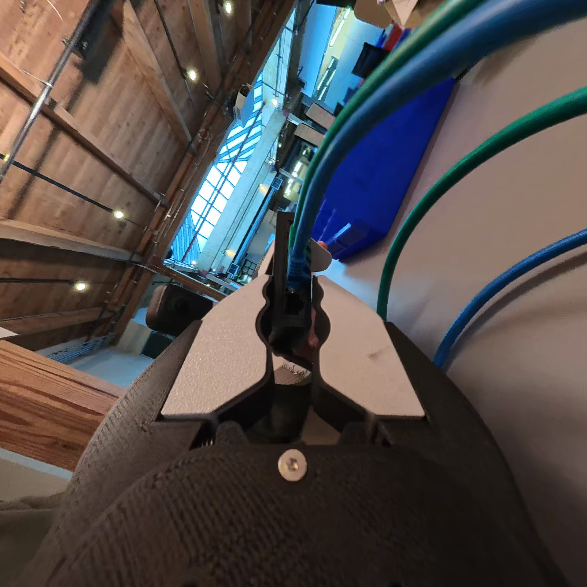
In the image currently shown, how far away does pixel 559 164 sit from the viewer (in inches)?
5.58

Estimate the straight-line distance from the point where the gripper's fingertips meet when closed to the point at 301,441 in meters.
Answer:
0.219

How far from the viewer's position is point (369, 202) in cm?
31.9

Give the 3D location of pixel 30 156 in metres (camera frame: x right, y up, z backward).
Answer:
(-2.685, 1.403, -2.514)

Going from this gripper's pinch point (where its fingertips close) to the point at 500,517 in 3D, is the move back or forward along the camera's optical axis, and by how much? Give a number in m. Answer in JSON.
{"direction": "back", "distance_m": 0.098}

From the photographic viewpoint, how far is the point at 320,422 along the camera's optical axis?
0.256 m

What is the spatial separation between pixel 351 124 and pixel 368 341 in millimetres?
65

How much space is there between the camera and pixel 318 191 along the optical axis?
88 mm

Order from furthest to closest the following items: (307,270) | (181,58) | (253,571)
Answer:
(181,58)
(307,270)
(253,571)

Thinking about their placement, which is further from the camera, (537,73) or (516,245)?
(537,73)

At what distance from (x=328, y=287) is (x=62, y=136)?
4027mm

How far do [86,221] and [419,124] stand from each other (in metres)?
4.638

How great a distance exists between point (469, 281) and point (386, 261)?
2.62 inches

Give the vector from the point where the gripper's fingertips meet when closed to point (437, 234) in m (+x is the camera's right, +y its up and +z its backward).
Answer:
(0.129, 0.045, -0.077)

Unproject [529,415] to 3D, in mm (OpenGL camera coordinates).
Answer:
(96, -50, -100)

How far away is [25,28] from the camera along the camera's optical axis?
2.024 meters

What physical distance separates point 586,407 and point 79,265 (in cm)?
512.6

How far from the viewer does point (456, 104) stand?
0.322m

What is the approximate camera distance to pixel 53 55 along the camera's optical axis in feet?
7.496

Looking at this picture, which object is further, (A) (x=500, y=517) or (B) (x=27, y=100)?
(B) (x=27, y=100)

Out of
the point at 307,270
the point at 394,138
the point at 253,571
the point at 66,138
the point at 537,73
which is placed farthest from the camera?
the point at 66,138

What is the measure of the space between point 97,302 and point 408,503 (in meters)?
5.980

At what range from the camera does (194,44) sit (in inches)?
155.40

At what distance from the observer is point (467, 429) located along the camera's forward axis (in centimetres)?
6.0

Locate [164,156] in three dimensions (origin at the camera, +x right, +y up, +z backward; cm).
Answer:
(-241.7, 256.0, -459.8)

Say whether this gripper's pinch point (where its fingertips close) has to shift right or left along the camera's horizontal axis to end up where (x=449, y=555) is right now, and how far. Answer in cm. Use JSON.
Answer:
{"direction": "right", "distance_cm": 2.5}

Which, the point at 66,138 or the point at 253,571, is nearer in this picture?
the point at 253,571
